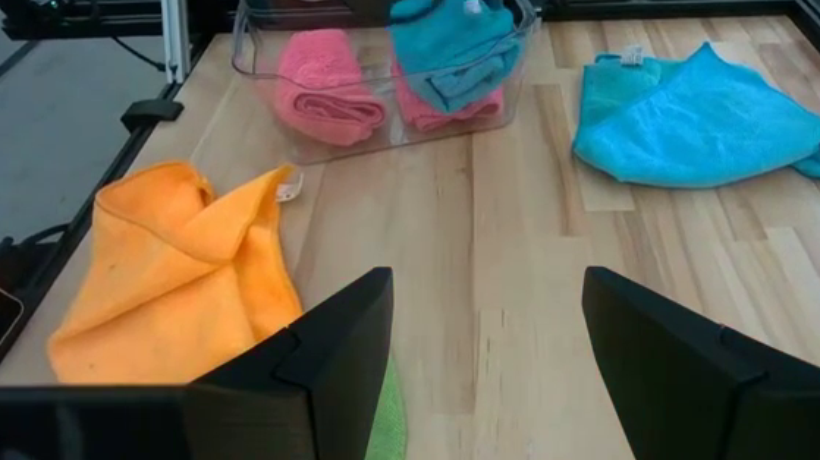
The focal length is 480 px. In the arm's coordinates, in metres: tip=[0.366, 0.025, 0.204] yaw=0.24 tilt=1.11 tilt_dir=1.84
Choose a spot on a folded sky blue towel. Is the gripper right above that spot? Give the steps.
Folded sky blue towel: at (455, 44)
Going straight down, the gripper lands: below the picture
Error right in the picture ≈ -0.014 m
Error up in the picture ≈ 0.333 m
Picture right, in the arm's axes = (cos(yaw), sin(yaw)) = (cos(0.24), sin(0.24)) = (0.971, 0.238)
Picture up, in the arm's axes = (-sin(yaw), cos(yaw)) = (-0.238, 0.971)
Move = error right * picture right + error up * picture up = -0.014 * (0.971, 0.238) + 0.333 * (-0.238, 0.971) = (-0.093, 0.320) m
Goal = tip + move = (0.366, 0.025) + (-0.093, 0.320) = (0.273, 0.345) m
Length of the move = sqrt((-0.093)^2 + 0.320^2) = 0.333 m
Lined up (within 0.02 m)? 0.333 >= 0.02, so no
